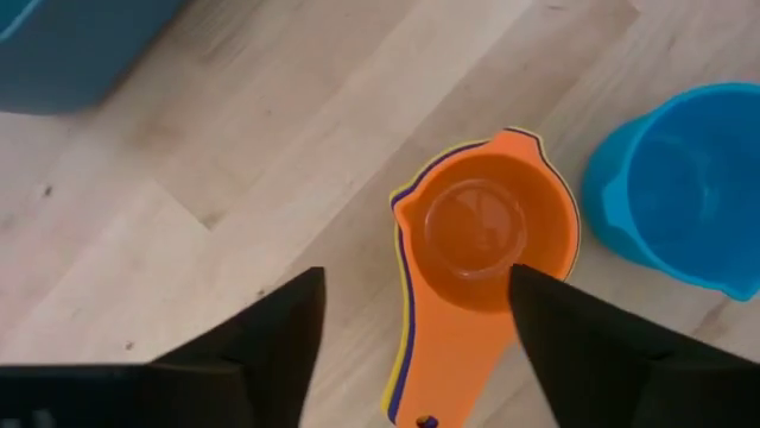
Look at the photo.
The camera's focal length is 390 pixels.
hand lateral shift for the orange measuring cup seen at (483, 208) - 4 cm to the right.
required lateral move for the blue cup seen at (671, 177) - Right.
